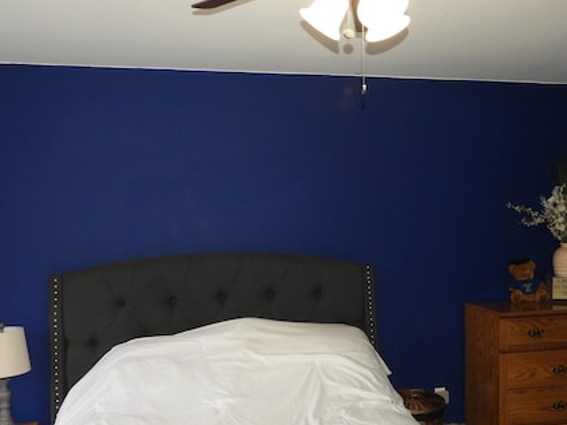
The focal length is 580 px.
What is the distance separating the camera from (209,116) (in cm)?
314

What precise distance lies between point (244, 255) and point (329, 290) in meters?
0.49

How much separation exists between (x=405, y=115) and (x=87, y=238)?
6.17ft

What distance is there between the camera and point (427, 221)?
339 cm

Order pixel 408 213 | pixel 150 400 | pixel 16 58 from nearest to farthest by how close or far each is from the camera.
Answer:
pixel 150 400 < pixel 16 58 < pixel 408 213

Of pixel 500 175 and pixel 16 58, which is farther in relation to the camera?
pixel 500 175

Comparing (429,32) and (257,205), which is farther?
(257,205)

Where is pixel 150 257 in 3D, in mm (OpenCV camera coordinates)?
(-687, 233, 3002)

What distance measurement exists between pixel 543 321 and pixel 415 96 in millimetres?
1440

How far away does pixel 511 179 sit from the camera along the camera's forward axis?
11.6ft

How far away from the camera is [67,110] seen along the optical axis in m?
2.98

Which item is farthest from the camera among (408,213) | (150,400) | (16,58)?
(408,213)

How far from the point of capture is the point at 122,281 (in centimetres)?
287

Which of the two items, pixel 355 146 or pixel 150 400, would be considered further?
pixel 355 146

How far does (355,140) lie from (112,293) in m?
1.55

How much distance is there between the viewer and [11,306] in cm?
288

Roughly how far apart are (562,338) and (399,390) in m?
0.93

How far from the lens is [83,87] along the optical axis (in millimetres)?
3007

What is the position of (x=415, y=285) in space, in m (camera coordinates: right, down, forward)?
(0.77, 0.43, 3.36)

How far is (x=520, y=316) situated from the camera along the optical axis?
10.00 ft

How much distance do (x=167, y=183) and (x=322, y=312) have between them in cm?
106

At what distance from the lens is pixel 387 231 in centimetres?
333

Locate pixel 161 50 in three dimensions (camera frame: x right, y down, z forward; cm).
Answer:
(-57, -75, 278)
